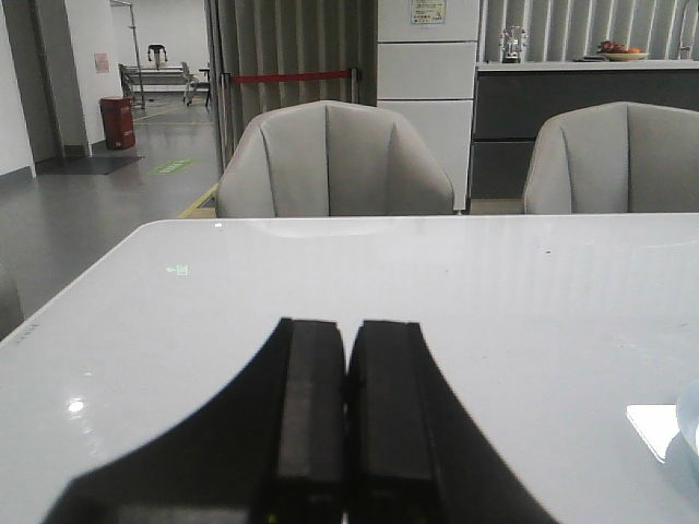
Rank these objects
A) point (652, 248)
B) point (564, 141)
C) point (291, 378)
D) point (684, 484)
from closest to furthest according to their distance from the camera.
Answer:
point (291, 378) → point (684, 484) → point (652, 248) → point (564, 141)

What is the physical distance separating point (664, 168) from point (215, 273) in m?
0.885

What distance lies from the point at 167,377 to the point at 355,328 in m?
0.183

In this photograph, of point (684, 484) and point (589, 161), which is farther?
point (589, 161)

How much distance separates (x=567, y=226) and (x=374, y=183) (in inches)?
16.82

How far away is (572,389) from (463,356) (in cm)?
9.4

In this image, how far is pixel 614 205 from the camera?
1.065 meters

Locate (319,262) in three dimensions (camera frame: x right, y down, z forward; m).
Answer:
(-0.041, 0.033, 0.713)

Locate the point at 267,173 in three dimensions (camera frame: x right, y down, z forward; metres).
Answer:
(-0.171, -0.133, 1.100)

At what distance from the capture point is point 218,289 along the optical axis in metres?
0.636

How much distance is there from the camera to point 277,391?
8.8cm

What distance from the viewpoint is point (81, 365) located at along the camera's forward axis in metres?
0.488

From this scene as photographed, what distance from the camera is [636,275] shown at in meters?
0.653

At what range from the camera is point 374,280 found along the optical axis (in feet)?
2.149

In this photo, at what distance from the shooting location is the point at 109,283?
0.662 meters

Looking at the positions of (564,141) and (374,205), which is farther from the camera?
(374,205)

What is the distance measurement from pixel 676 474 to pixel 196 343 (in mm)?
402

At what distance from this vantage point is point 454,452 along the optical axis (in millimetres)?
75

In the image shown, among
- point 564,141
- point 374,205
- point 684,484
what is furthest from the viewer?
point 374,205

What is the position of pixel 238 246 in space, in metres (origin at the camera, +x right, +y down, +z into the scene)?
(-0.163, 0.012, 0.781)

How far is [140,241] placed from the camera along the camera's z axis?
0.801 metres

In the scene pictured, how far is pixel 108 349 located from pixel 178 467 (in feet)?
1.642

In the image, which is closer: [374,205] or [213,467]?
[213,467]
